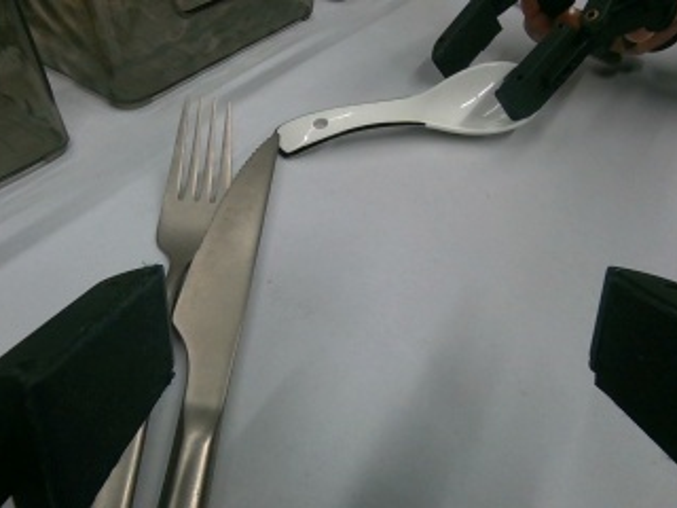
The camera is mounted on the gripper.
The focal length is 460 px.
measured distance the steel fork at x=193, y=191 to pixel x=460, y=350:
4.5 inches.
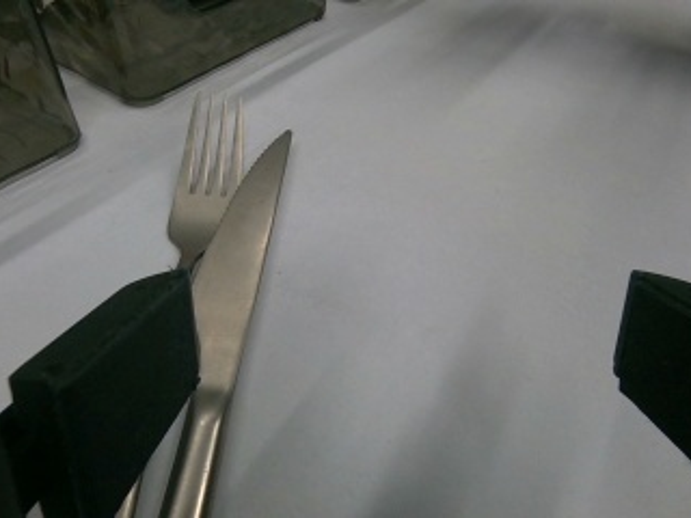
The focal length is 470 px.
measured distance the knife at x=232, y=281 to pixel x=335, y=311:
1.4 inches.
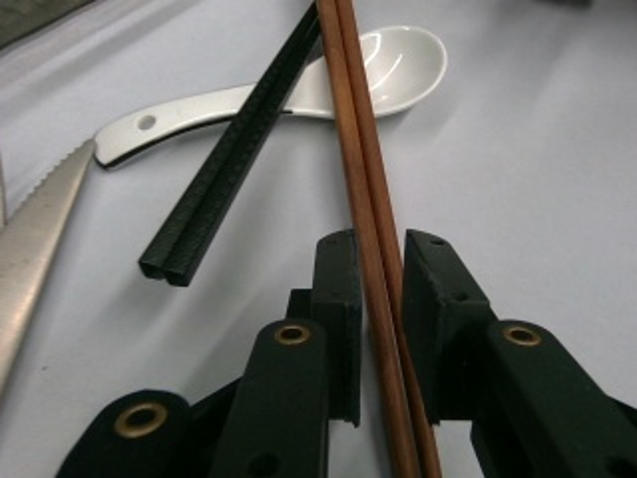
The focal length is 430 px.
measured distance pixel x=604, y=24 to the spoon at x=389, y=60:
6.2 inches.
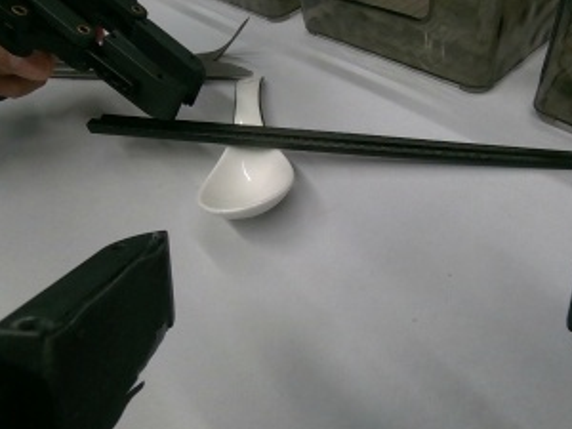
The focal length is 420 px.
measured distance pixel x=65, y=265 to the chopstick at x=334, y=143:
5.4 inches.
